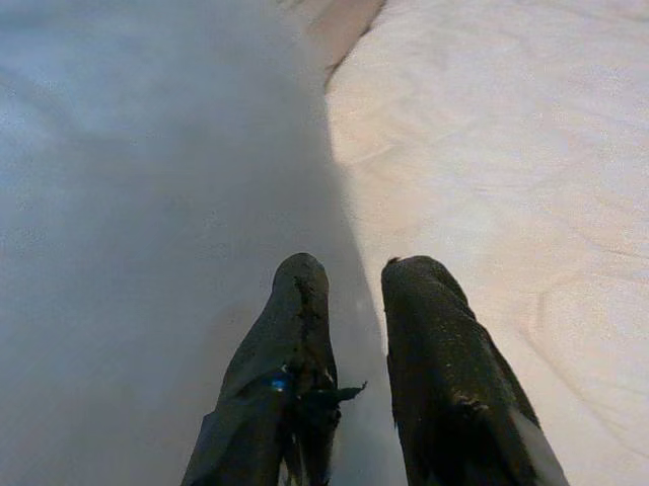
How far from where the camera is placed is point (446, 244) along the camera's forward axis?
317 millimetres

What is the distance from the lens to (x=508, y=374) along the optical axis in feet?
0.208

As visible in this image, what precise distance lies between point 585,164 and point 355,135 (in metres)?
0.231

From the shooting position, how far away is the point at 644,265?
0.865ft

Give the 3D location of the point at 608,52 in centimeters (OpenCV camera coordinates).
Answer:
(33.5, -22.1, 47.7)

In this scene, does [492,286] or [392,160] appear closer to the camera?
[492,286]

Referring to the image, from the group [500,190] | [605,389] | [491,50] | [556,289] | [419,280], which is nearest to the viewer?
[419,280]

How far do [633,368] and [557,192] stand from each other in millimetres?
155

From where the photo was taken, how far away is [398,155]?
422mm

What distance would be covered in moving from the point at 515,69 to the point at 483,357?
1.772 ft

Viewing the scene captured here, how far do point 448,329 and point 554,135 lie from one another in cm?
39.5

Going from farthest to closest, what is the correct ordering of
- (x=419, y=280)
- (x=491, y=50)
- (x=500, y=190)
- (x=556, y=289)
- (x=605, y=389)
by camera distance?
(x=491, y=50), (x=500, y=190), (x=556, y=289), (x=605, y=389), (x=419, y=280)

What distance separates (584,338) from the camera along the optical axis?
239 millimetres

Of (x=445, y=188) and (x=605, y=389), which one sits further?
(x=445, y=188)

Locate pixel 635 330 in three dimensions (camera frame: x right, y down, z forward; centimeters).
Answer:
(18.0, 5.2, 23.5)

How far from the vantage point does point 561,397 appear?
219 millimetres

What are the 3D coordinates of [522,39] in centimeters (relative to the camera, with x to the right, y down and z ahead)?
(27.4, -27.5, 55.7)

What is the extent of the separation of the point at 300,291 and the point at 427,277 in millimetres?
25

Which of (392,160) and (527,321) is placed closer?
(527,321)

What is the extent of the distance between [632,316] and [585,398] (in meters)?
0.064

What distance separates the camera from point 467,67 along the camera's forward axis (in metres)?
0.535

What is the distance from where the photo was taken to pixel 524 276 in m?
0.279

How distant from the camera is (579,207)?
1.029 feet
